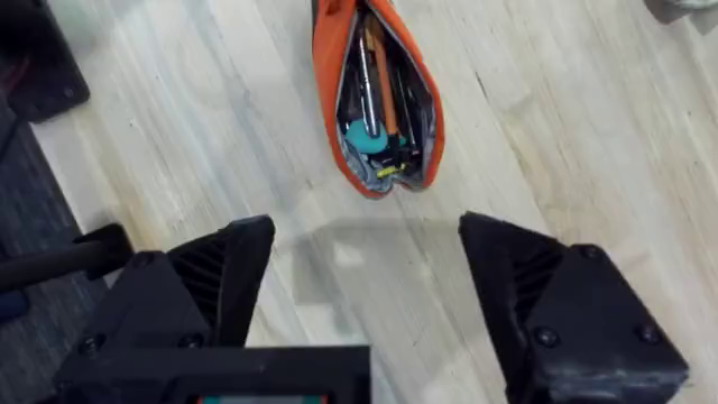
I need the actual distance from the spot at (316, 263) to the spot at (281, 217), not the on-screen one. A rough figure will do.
About 0.06 m

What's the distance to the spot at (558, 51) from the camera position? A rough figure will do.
About 0.44 m

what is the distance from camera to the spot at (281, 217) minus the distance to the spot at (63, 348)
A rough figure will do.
About -0.78 m

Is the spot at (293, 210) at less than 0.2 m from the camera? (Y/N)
N

